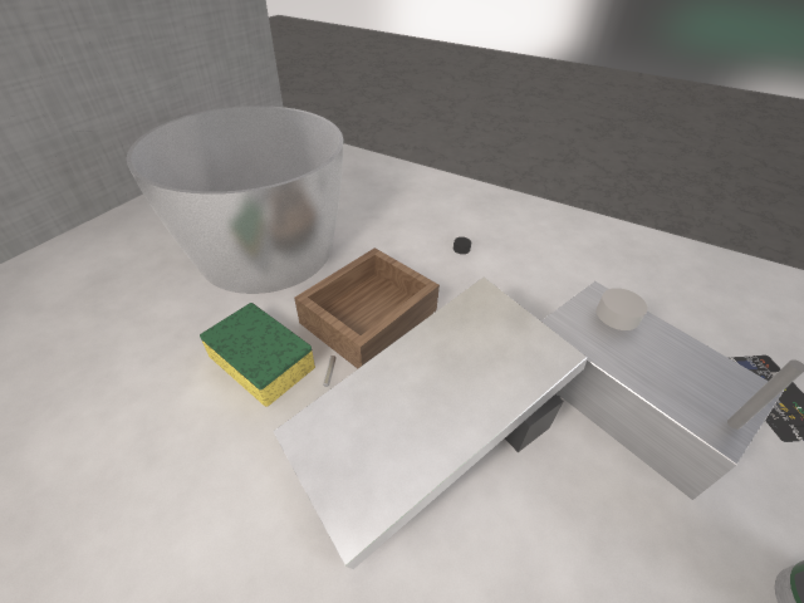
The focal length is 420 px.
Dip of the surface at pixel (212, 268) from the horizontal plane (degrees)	77 deg
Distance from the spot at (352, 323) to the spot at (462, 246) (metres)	0.17m
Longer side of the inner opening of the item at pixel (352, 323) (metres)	0.09m
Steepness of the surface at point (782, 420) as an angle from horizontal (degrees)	0 deg
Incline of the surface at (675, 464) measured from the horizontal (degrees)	90 deg
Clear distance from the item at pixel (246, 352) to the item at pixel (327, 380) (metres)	0.01m
